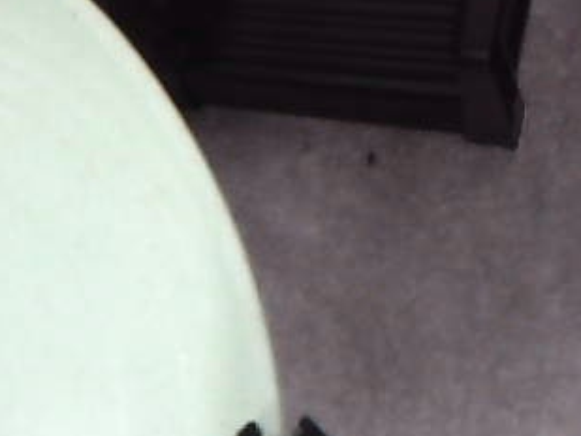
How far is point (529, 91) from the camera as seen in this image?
0.28 metres

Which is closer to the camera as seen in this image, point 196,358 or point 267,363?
point 267,363

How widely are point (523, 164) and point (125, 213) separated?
164 millimetres

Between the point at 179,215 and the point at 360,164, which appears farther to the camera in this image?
the point at 360,164

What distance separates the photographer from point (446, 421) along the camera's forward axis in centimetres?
27.4

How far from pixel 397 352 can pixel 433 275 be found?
2.9 centimetres

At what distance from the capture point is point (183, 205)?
0.15m

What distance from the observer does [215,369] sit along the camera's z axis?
148mm

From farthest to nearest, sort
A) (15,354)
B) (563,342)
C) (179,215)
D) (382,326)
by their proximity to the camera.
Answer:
(382,326) > (563,342) > (15,354) > (179,215)

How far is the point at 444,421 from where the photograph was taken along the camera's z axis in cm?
27.4

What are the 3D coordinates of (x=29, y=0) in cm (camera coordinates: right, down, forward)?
(-4.6, -3.8, 15.1)

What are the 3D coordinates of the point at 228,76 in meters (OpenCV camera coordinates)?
(-0.022, -0.049, 0.298)

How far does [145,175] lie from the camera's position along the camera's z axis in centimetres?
15.1

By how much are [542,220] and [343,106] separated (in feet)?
0.25

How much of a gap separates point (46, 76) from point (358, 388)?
0.552ft

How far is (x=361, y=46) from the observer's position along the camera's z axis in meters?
0.30

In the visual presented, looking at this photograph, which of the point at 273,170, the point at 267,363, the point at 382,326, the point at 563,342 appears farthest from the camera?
the point at 273,170

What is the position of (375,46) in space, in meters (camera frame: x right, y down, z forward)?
(0.029, -0.059, 0.297)

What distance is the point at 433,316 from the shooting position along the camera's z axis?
0.28 metres

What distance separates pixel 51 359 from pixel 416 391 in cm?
14.7

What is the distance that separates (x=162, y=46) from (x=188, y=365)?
0.533 feet

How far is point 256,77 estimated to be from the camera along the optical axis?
29.5cm

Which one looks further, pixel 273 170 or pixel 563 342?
pixel 273 170
